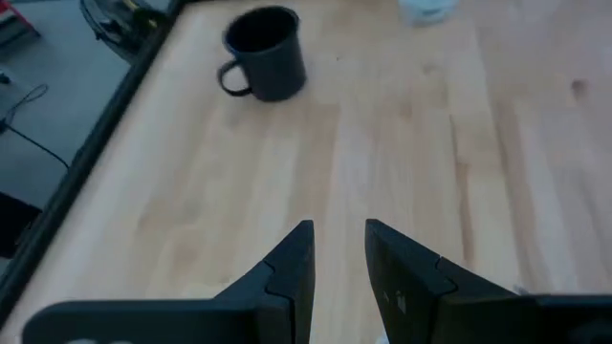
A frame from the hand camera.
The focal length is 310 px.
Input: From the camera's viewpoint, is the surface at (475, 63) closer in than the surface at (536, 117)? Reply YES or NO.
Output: NO
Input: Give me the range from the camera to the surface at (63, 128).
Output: 1.966 meters
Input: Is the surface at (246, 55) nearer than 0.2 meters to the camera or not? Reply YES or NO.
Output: NO
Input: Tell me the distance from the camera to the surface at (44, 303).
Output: 0.351 meters
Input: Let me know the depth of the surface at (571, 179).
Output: 0.319 meters
